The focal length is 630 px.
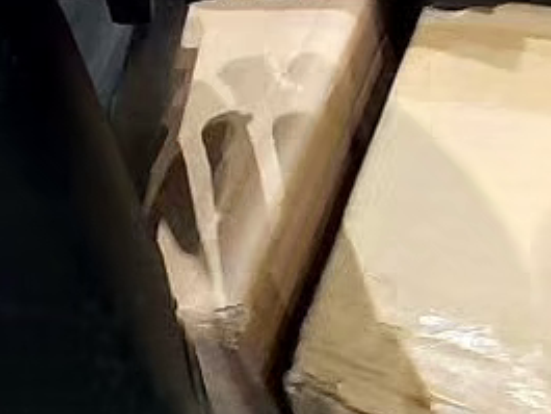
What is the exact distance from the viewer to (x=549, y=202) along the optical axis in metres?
0.189

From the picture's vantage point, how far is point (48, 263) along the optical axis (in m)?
0.065

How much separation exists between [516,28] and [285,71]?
0.248 ft

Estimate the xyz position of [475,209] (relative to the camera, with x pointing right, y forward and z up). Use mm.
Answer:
(53, 193, 1)

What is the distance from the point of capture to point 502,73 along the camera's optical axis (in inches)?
8.59

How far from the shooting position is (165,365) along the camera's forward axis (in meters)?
0.082

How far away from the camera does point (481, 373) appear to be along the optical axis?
0.546ft

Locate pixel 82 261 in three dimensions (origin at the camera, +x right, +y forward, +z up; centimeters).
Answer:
(-2.1, 6.7, -0.6)

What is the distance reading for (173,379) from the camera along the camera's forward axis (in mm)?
84

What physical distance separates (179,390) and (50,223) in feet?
0.109

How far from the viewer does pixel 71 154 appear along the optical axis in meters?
0.064

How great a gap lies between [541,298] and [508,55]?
0.283 feet

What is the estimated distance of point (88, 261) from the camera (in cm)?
6.8

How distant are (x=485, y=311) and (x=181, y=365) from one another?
10.8 centimetres

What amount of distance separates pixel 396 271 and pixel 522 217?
0.118ft

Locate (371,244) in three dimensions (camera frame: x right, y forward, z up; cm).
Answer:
(2.6, 19.2, -1.0)

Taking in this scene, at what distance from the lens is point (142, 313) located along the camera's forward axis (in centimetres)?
7.6
